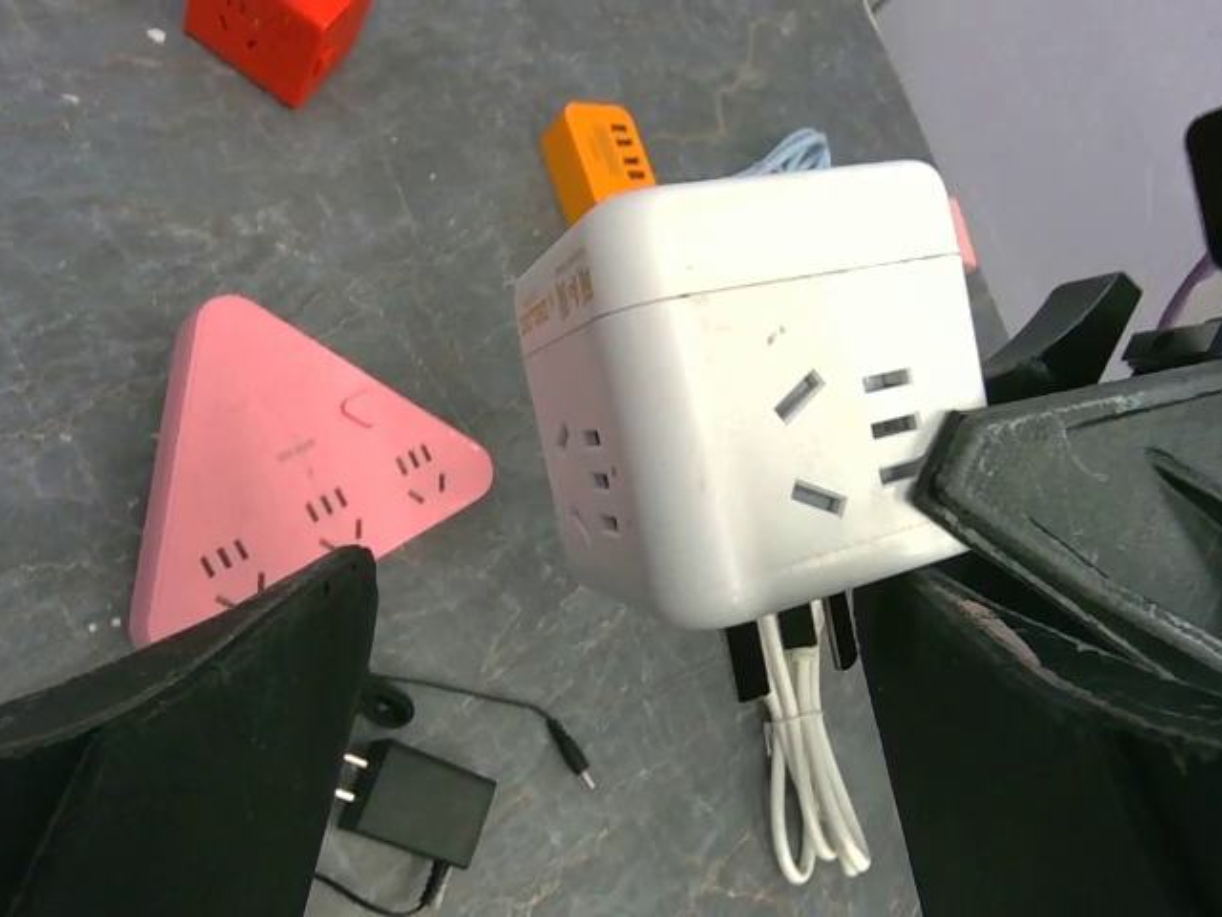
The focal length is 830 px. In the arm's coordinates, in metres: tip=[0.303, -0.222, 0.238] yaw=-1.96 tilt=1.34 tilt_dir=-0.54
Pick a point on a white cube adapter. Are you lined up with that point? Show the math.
White cube adapter: at (753, 362)
Going straight down, the gripper lands at: (611, 564)
Offset right in the picture ≈ -0.012 m, ignoring height (the point only appears right of the landing spot because of the viewpoint)
Offset up in the picture ≈ 0.011 m
Picture right, in the arm's axes = (cos(yaw), sin(yaw)) = (cos(-1.96), sin(-1.96)) = (-0.379, -0.925)
Picture up, in the arm's axes = (-sin(yaw), cos(yaw)) = (0.925, -0.379)
Move = offset right * picture right + offset up * picture up = -0.012 * (-0.379, -0.925) + 0.011 * (0.925, -0.379) = (0.015, 0.007) m
New position = tip + move = (0.303, -0.222) + (0.015, 0.007) = (0.318, -0.215) m
Length of the move = sqrt(0.015^2 + 0.007^2) = 0.017 m
Lined up (within 0.02 m)? 0.017 < 0.02, so yes
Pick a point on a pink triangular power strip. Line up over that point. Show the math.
Pink triangular power strip: at (308, 467)
Going straight down, the gripper lands at: (611, 564)
Offset right in the picture ≈ -0.021 m
Offset up in the picture ≈ 0.083 m
Picture right, in the arm's axes = (cos(yaw), sin(yaw)) = (cos(-1.96), sin(-1.96)) = (-0.379, -0.925)
Picture up, in the arm's axes = (-sin(yaw), cos(yaw)) = (0.925, -0.379)
Move = offset right * picture right + offset up * picture up = -0.021 * (-0.379, -0.925) + 0.083 * (0.925, -0.379) = (0.085, -0.012) m
New position = tip + move = (0.303, -0.222) + (0.085, -0.012) = (0.388, -0.234) m
Length of the move = sqrt(0.085^2 + (-0.012)^2) = 0.086 m
Lined up before moving (within 0.02 m)? 0.086 >= 0.02, so no
